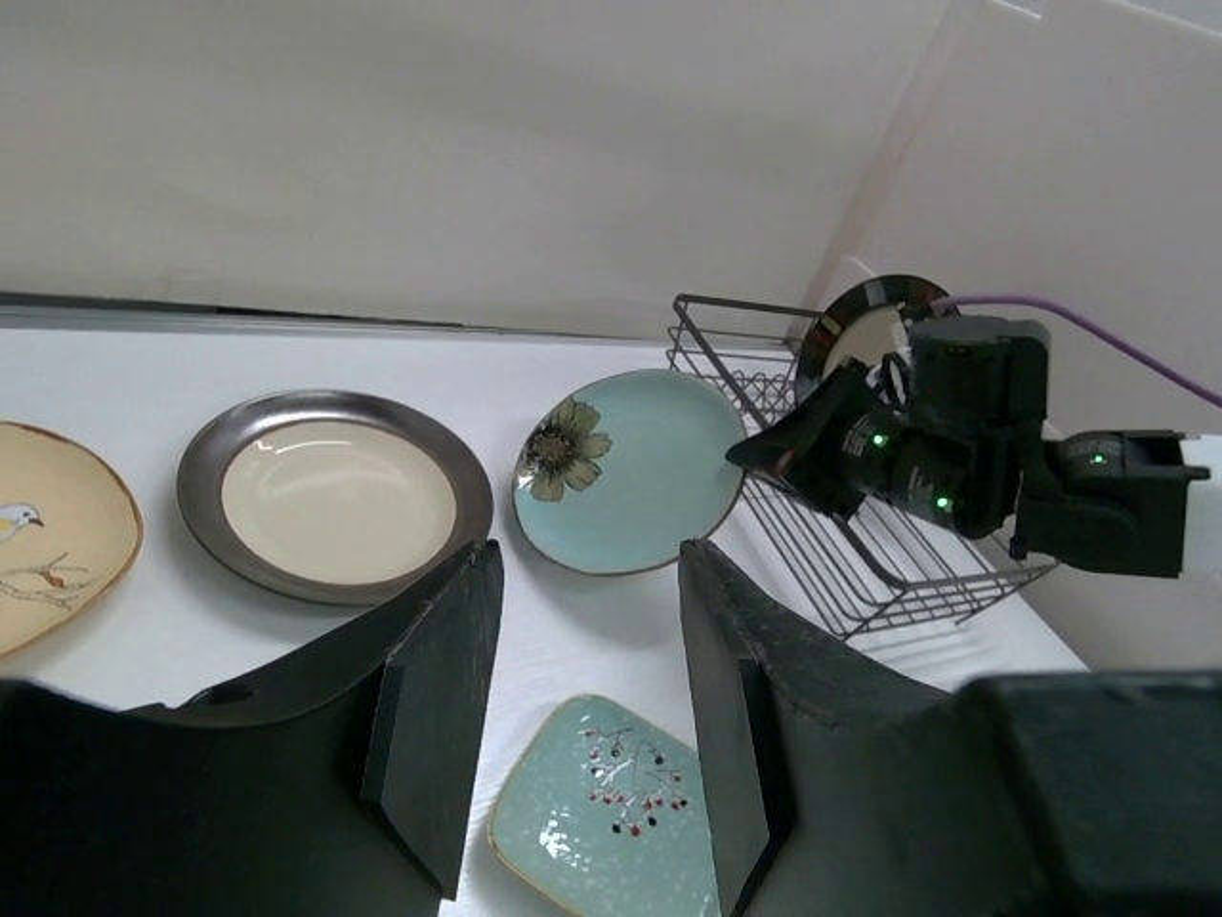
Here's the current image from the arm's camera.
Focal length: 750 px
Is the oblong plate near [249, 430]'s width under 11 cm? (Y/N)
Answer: N.
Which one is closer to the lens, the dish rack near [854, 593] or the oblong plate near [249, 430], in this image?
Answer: The oblong plate.
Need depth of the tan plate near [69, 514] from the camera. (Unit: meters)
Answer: About 0.468 m.
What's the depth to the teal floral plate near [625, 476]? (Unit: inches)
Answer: About 24.0 in.
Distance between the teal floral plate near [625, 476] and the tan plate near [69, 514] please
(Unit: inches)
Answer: About 15.0 in.
